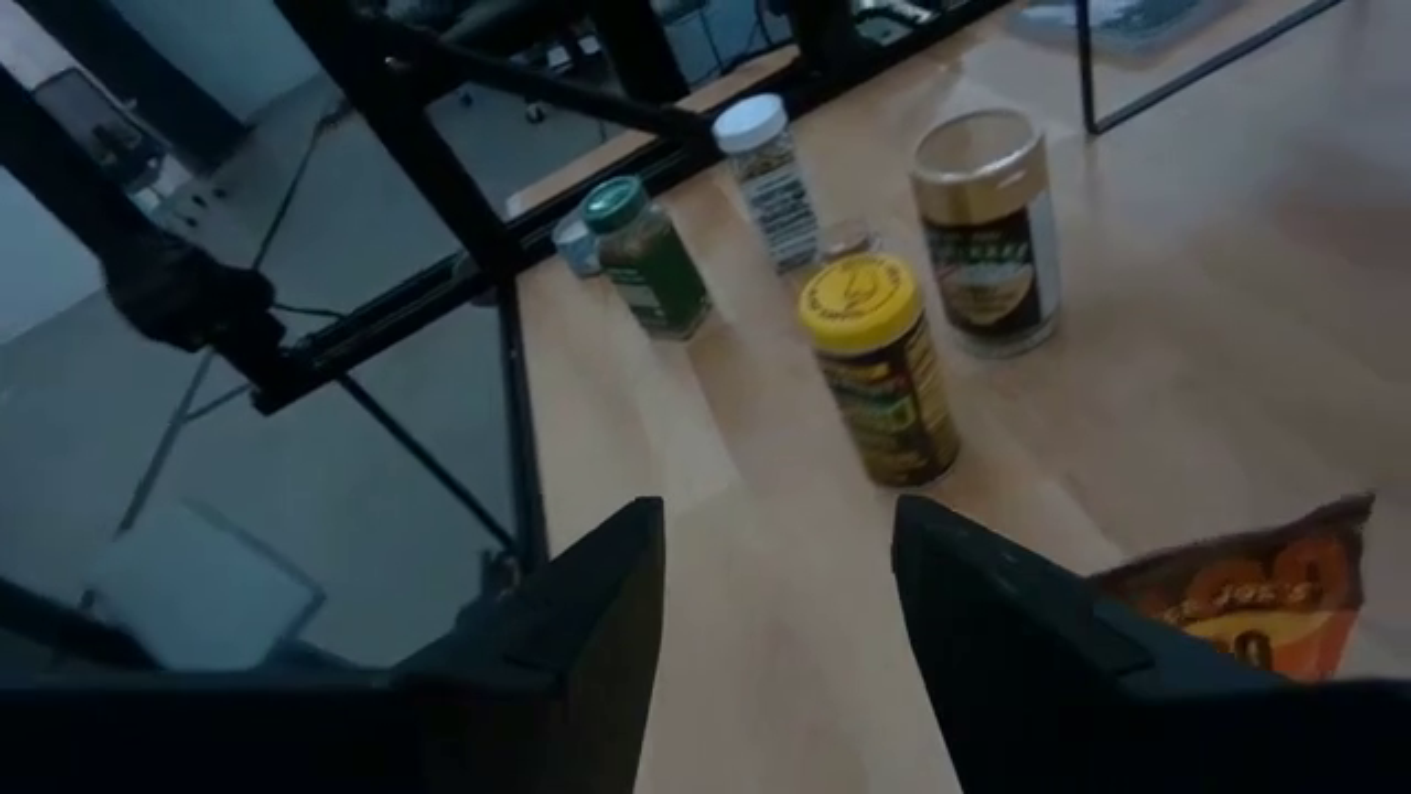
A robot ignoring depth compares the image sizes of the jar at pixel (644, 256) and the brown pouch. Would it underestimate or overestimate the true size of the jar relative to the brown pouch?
underestimate
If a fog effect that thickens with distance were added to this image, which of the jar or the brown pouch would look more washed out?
the jar
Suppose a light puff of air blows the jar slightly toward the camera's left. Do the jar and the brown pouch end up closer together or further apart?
further apart
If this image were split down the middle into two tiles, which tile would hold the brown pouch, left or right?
right
